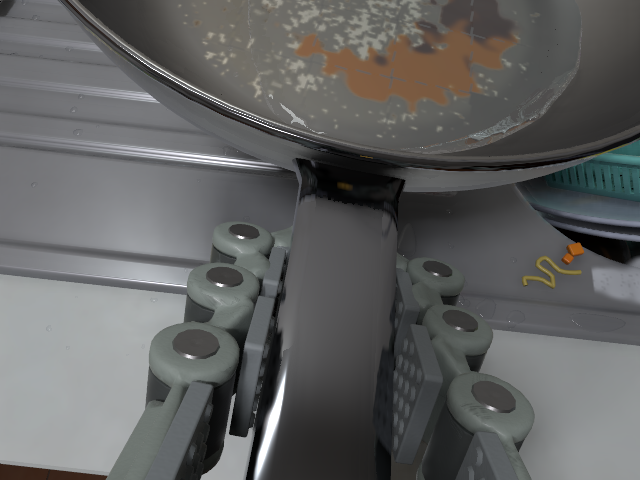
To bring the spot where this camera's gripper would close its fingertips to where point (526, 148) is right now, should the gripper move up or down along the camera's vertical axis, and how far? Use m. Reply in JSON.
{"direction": "up", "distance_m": 0.045}

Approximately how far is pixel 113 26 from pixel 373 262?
13.8 centimetres

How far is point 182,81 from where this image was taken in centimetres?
14.0

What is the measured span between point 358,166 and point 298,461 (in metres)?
0.078

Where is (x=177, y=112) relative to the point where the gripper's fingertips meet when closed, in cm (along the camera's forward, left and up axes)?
(1.3, 4.6, 4.8)

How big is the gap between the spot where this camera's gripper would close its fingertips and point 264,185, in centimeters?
18.5

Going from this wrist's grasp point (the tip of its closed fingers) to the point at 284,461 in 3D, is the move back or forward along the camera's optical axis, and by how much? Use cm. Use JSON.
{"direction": "back", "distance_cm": 4.8}

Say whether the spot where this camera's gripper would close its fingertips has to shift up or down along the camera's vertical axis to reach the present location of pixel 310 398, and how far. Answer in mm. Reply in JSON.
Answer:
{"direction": "down", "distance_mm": 21}

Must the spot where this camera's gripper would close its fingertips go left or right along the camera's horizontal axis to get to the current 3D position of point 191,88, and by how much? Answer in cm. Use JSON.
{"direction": "left", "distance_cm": 3.6}

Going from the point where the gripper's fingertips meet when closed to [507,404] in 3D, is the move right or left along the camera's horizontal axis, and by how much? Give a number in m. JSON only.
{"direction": "right", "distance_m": 0.029}

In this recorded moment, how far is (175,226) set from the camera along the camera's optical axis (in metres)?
0.311

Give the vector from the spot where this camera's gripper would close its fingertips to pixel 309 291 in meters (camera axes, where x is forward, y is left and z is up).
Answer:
(-0.028, 0.006, -0.001)

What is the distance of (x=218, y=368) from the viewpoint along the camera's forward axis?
0.088m

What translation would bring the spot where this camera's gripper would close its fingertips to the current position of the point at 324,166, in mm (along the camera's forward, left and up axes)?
(0, 2, 30)

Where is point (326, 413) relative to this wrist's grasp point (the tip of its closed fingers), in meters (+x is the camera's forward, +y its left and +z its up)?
(-0.042, 0.002, -0.024)

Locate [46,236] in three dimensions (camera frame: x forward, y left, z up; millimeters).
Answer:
(305, 153, 2)

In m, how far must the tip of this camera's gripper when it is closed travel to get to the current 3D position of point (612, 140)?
0.088

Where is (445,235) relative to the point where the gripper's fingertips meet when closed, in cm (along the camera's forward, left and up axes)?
(16.7, -7.0, 1.3)

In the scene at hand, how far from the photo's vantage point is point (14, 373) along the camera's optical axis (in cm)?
27.2

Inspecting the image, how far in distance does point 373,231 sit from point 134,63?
7.6cm
